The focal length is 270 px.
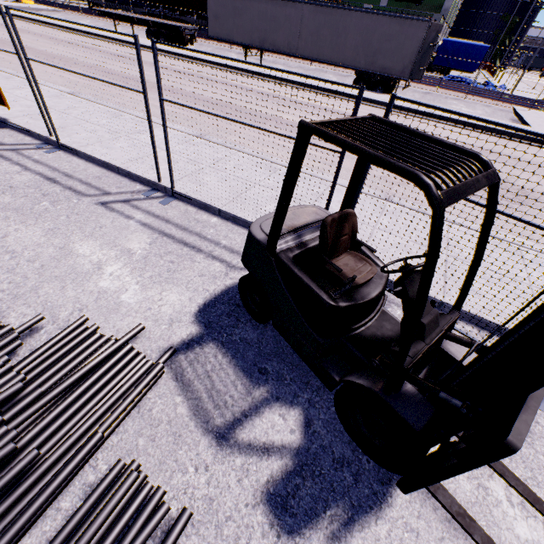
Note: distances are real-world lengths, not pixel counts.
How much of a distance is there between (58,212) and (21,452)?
145 inches

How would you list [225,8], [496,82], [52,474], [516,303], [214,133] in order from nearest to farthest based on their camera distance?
[52,474], [516,303], [214,133], [225,8], [496,82]

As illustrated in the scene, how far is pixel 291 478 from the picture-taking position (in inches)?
87.0

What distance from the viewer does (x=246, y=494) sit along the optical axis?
82.8 inches

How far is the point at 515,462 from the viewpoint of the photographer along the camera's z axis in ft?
8.21

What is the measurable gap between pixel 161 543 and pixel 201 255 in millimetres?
3057

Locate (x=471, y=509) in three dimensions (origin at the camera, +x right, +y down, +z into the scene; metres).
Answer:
(1.62, 1.93, 2.21)

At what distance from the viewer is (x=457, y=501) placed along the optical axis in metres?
2.16

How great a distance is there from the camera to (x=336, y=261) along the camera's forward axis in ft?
8.34

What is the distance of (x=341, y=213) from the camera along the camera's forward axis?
93.5 inches

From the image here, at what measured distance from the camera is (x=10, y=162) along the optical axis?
531 cm

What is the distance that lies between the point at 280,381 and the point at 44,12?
50.0 metres

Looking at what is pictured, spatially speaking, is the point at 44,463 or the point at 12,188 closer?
the point at 44,463

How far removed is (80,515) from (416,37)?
71.6 ft

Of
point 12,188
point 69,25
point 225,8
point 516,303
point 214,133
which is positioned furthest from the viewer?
point 69,25

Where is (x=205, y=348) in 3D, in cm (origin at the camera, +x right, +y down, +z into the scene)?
(-72, 83, 296)

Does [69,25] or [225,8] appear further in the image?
[69,25]

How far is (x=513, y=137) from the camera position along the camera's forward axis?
1278cm

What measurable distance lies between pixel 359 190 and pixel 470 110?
2176 centimetres

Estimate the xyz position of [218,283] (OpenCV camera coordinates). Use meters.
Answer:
(-0.72, 0.15, 3.67)

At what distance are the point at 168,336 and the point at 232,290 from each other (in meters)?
0.98

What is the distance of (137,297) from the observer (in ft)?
11.0

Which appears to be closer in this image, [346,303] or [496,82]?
[346,303]
